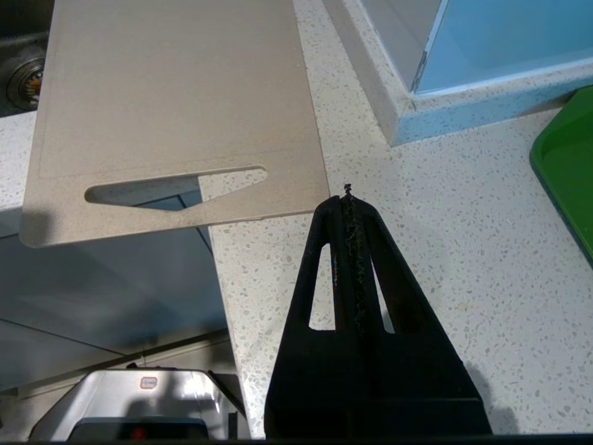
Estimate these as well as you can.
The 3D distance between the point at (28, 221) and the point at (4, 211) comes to 2.7 cm.
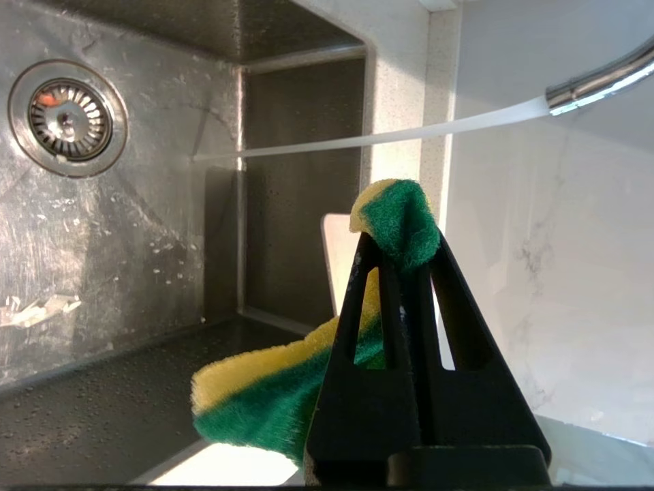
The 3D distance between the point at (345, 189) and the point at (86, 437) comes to 39.1 cm.
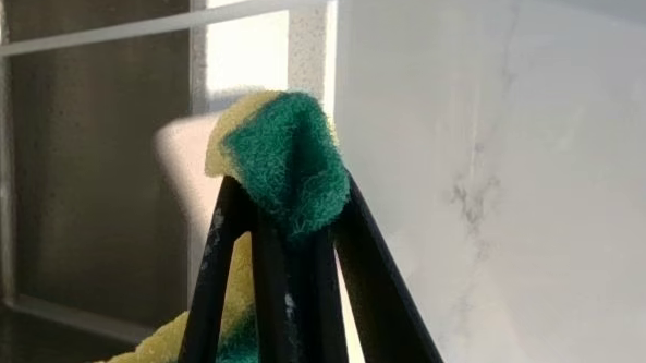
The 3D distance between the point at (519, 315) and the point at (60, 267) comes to 43.2 cm.
